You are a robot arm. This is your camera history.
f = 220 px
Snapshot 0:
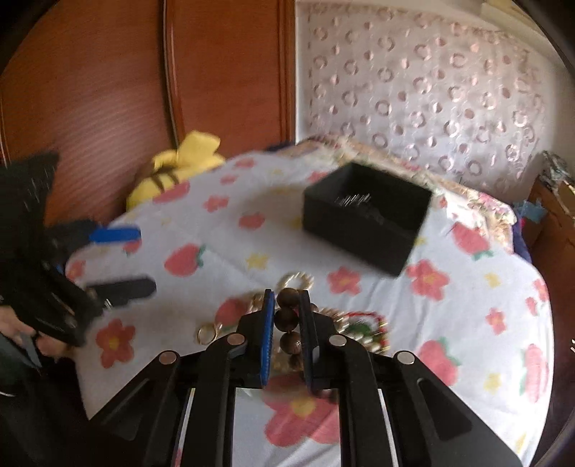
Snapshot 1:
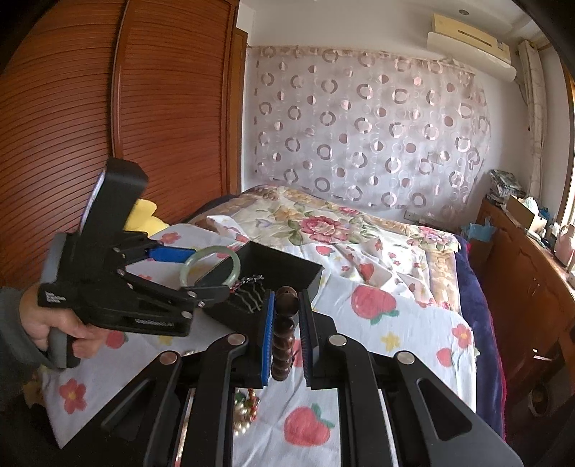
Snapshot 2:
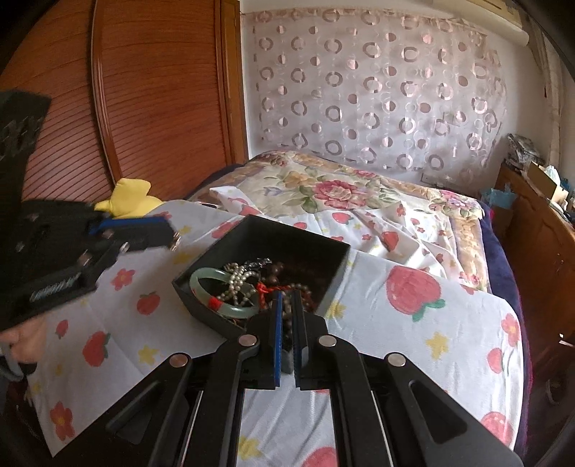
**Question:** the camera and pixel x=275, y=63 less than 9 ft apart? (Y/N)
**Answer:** Y.

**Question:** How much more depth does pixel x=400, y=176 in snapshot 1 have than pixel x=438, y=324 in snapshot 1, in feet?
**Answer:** I'd say 5 ft.

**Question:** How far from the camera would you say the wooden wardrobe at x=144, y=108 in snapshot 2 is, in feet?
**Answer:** It's roughly 2 ft from the lens.

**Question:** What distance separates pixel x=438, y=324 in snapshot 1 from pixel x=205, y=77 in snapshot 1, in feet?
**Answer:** I get 5 ft.

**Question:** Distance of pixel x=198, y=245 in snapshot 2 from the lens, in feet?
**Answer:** The depth is 1 ft.

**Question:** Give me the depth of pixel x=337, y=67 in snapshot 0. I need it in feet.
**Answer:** Close to 5 ft.

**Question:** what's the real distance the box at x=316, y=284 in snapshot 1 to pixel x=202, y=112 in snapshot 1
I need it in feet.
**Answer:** Roughly 4 ft.

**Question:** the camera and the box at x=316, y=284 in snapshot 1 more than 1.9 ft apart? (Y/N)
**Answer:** N.

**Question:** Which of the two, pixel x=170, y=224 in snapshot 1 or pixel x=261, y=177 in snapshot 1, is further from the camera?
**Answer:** That's pixel x=261, y=177 in snapshot 1.

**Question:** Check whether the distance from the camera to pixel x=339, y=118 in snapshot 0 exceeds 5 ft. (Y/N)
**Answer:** Y.

